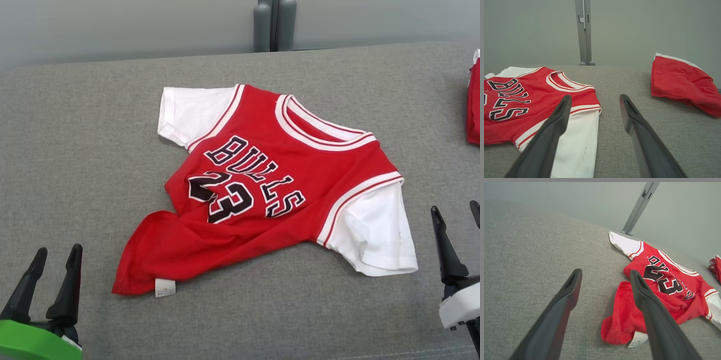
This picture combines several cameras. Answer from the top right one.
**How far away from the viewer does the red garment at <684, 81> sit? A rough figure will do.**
28 centimeters.

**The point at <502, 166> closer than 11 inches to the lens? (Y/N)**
Y.

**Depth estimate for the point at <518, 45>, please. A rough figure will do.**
69 centimeters.

